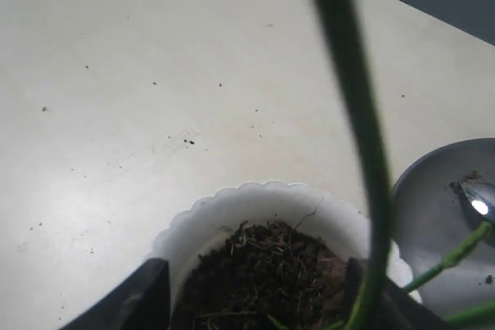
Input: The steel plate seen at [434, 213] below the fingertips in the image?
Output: No.
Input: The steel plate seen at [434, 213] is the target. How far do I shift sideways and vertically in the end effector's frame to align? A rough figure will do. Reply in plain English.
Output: Go 126 mm to the right and 52 mm down.
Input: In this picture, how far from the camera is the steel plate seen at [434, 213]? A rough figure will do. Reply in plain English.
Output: That's 291 mm.
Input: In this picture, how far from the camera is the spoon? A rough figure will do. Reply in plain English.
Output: That's 290 mm.
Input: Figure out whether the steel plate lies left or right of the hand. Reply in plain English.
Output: right
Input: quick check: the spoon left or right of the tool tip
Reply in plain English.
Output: Hmm, right.
